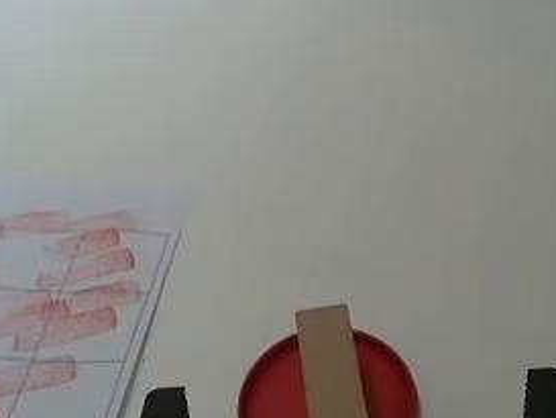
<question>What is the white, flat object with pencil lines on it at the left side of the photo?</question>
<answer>A sheet of paper</answer>
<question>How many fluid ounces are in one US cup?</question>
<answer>8 fluid ounces</answer>
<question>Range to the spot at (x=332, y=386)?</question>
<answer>25.2 cm</answer>
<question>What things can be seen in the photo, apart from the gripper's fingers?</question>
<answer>A marked sheet of paper, a round red object, a flat tan strip and a pale surface</answer>
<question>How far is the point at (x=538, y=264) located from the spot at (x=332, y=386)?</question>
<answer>11.4 cm</answer>
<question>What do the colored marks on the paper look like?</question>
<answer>They are streaky, faded red smears that cross over the drawn lines.</answer>
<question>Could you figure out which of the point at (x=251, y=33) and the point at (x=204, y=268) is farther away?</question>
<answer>the point at (x=251, y=33)</answer>
